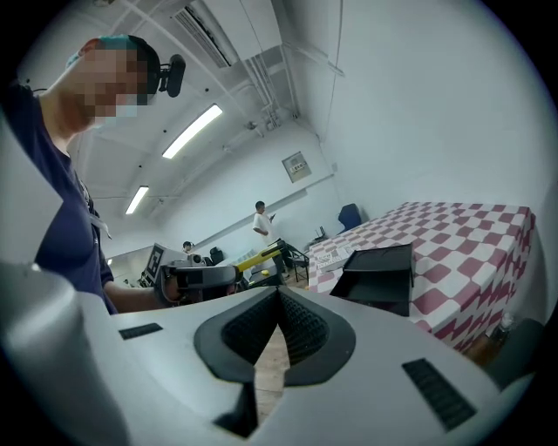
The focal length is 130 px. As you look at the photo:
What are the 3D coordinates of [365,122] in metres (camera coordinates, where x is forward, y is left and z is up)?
(0.924, -0.807, 0.920)

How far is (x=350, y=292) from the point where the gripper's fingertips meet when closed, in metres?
0.46

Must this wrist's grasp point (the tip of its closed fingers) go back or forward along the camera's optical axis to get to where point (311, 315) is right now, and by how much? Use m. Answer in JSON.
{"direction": "back", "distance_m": 0.029}

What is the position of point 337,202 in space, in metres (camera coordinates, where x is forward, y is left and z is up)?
(2.665, -1.256, 0.394)

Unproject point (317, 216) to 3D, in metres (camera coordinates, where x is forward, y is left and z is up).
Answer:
(2.796, -0.841, 0.097)

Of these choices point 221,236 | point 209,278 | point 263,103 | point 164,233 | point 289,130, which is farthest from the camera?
point 164,233

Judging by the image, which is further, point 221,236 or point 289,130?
point 221,236

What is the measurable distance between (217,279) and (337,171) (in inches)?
111.49

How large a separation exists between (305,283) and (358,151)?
199.8 centimetres

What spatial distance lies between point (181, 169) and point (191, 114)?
1539mm

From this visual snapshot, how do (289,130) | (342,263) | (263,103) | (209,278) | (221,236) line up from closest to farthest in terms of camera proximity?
1. (209,278)
2. (342,263)
3. (263,103)
4. (289,130)
5. (221,236)

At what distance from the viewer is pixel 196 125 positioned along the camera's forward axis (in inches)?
58.40

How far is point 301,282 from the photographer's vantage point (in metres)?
2.01

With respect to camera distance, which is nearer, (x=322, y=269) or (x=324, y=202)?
(x=322, y=269)

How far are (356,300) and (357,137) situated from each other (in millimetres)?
1625

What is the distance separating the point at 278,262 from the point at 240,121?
303.1 cm

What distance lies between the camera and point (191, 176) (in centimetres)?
295.6

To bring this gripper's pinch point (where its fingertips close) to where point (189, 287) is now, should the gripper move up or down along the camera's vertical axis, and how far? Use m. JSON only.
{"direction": "down", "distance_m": 0.047}

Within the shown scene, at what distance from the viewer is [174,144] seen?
156.3 cm

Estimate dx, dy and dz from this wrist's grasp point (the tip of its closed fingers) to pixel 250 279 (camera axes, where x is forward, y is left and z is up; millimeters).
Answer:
(1704, 408, -800)

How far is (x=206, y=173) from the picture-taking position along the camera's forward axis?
124.63 inches

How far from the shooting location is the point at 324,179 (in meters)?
2.65

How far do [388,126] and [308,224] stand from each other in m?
2.31

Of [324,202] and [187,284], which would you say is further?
[324,202]

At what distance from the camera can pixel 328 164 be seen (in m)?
2.56

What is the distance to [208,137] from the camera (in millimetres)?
2349

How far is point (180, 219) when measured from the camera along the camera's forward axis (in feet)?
11.58
